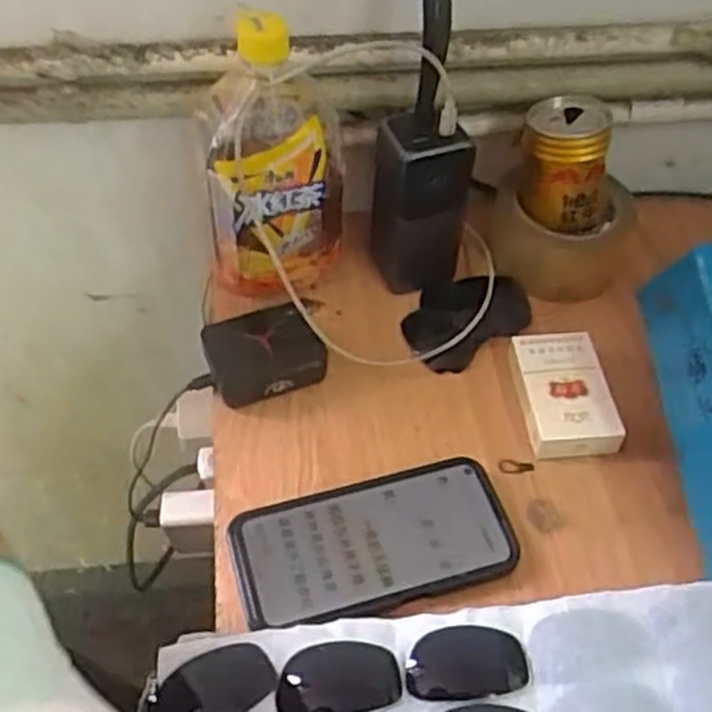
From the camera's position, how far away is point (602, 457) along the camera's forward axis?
56.5cm

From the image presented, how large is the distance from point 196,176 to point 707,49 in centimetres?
39.7

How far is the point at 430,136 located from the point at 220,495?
0.27 m

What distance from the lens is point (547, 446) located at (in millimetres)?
559

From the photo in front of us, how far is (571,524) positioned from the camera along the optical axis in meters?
0.54

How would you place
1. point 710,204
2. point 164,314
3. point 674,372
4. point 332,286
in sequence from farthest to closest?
point 164,314 > point 710,204 > point 332,286 > point 674,372

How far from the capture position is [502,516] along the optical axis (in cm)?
52.7

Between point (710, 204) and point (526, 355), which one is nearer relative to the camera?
point (526, 355)

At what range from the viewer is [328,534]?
1.681 feet

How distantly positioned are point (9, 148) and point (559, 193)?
16.04 inches

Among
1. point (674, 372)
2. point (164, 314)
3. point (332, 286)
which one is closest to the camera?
point (674, 372)

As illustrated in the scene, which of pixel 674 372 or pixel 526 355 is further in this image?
pixel 526 355

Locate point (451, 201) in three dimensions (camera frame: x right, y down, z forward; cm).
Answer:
(6.6, -10.6, 59.4)

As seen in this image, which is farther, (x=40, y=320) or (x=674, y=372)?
(x=40, y=320)

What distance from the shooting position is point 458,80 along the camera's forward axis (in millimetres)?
632

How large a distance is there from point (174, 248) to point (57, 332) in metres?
0.15

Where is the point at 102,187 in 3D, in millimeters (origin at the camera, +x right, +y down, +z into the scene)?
(-202, -134, 690)

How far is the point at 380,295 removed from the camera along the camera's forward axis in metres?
0.65

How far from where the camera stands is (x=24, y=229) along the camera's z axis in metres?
0.71

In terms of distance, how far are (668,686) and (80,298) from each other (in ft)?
1.95

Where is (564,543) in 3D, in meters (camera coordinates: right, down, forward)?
(0.130, 0.117, 0.531)

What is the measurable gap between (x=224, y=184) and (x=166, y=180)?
0.16 metres

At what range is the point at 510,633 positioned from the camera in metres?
0.40
